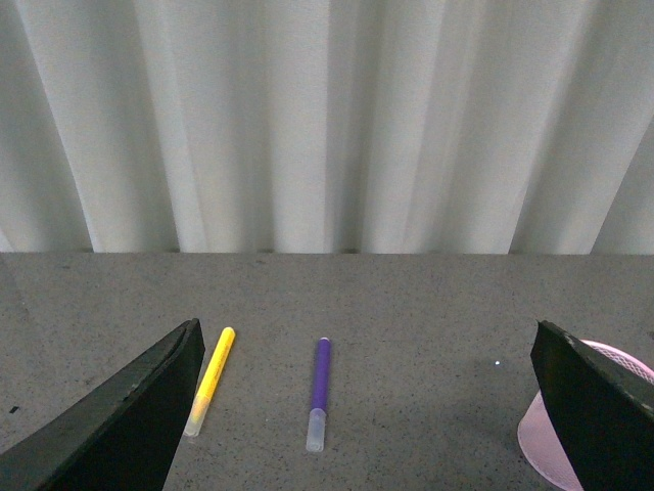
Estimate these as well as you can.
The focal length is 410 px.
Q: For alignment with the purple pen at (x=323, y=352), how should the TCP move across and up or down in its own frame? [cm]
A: 1.2 centimeters left, then 25.3 centimeters down
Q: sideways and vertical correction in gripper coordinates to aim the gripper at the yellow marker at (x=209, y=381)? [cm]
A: 12.6 centimeters left, then 24.8 centimeters down
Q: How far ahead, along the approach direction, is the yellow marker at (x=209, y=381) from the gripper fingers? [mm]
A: approx. 212 millimeters
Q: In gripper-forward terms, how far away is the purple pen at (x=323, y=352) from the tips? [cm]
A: approx. 25.8 centimeters
